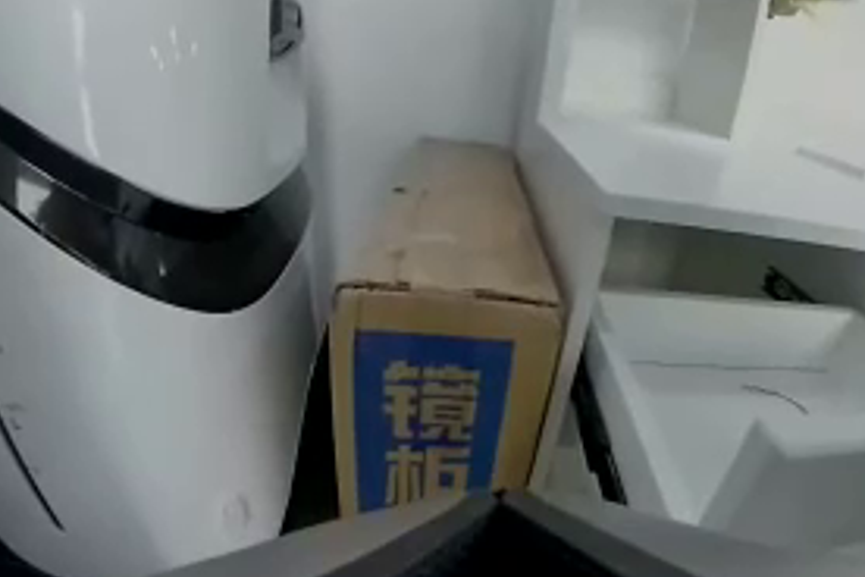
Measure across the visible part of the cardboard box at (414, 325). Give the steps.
Physical size ≈ 14.6 cm
Endpoints: (332, 330), (558, 319)
Size in pixels = √((558 - 332)² + (330 - 319)²) = 226 px
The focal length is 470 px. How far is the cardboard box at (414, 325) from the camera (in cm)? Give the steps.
Distance from the camera = focal length × physical size / size in pixels = 470 × 14.6 / 226 = 30.4 cm
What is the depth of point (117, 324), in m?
0.324
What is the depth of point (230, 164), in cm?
38.9
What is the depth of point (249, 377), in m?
0.444
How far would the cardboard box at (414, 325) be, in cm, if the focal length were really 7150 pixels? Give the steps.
Distance from the camera = focal length × physical size / size in pixels = 7150 × 14.6 / 226 = 461.9 cm
